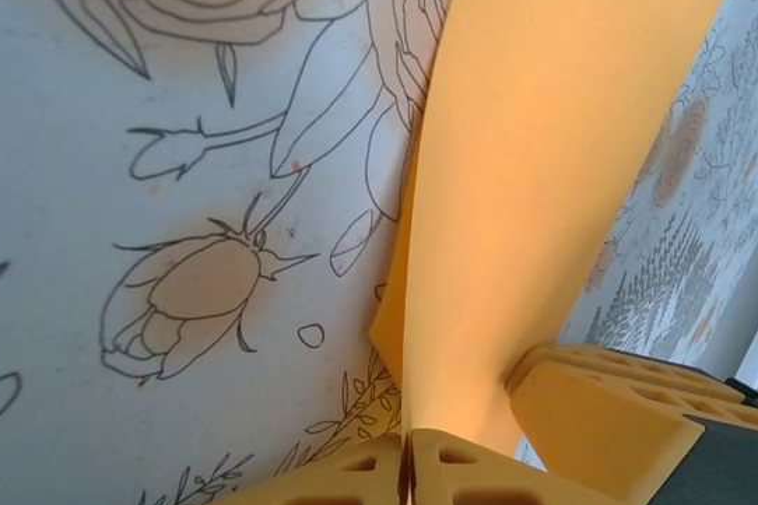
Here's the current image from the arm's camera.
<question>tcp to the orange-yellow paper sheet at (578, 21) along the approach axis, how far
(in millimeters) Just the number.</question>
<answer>38</answer>
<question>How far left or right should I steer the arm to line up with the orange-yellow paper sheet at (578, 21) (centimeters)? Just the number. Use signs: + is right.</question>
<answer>3.0</answer>
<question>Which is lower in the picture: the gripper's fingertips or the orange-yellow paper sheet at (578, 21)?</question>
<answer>the gripper's fingertips</answer>
